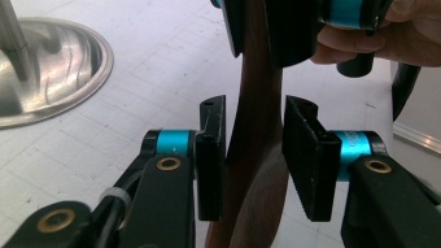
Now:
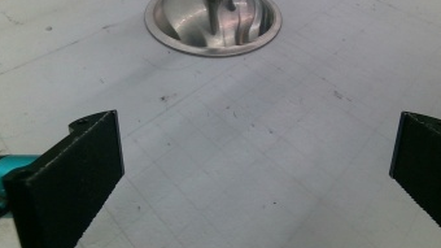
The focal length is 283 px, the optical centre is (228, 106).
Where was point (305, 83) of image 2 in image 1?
[139, 139]
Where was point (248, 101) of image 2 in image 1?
[60, 184]
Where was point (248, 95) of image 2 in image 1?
[61, 174]
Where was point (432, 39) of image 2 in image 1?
hidden
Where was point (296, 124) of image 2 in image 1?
hidden
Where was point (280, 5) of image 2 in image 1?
[113, 42]
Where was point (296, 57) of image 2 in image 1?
[129, 107]
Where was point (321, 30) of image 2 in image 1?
[160, 67]
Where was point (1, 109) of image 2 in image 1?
out of view
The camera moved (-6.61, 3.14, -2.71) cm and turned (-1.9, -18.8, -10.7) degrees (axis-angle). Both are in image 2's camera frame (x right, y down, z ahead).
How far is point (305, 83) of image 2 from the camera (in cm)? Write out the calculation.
Match in image 1: (139, 139)
Lens distortion: small
Without the rotation = (139, 139) rotated by (1.9, 18.8, 10.7) degrees = (231, 120)
Shift in x = 231 - 305 = -74 px
Pixels from centre = 231 - 228 = 3 px
Depth = (focal length × move right - pixels from centre × move ahead) / shift = (283 × (-6.61) - 3 × (-2.71)) / (-74) = (-1870.63 - (-8.13)) / (-74) = -1862.5 / (-74) = 25.2 cm
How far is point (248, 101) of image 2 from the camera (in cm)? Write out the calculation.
Match in image 1: (60, 184)
Lens distortion: small
Without the rotation = (60, 184) rotated by (1.9, 18.8, 10.7) degrees = (160, 145)
Shift in x = 160 - 248 = -88 px
Pixels from centre = 160 - 228 = -68 px
Depth = (focal length × move right - pixels from centre × move ahead) / shift = (283 × (-6.61) - (-68) × (-2.71)) / (-88) = (-1870.63 - 184.28) / (-88) = -2054.91 / (-88) = 23.4 cm
